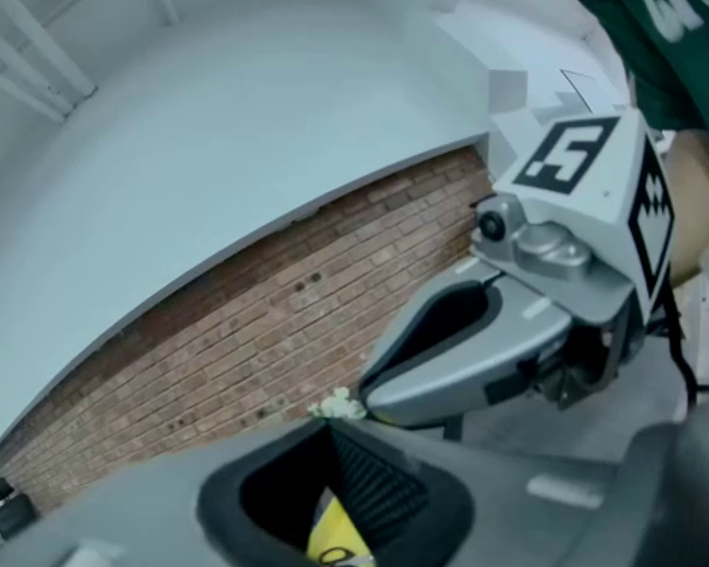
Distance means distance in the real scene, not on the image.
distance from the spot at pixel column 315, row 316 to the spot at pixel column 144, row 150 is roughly 987 mm
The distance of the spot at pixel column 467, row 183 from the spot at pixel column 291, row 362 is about 1157 mm.
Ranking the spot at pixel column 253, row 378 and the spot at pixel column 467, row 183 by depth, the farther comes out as the spot at pixel column 467, row 183.
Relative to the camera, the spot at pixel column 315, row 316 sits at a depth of 849 mm.
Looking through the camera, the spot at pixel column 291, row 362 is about 808 mm away.
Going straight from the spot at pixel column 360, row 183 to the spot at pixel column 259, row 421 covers 1009 mm.
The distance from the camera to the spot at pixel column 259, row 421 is 751 mm.
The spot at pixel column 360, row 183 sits 847 mm from the camera.
